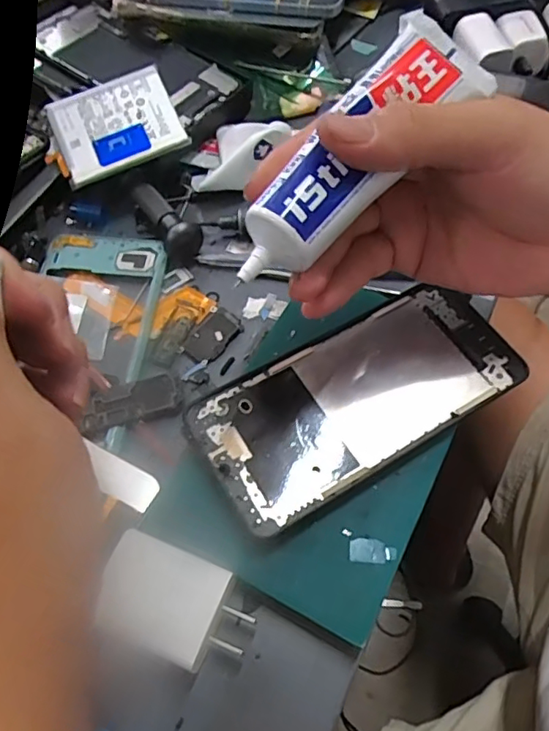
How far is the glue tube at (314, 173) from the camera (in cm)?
20.6
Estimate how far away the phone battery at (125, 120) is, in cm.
34.8
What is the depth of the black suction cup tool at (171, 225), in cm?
34.5
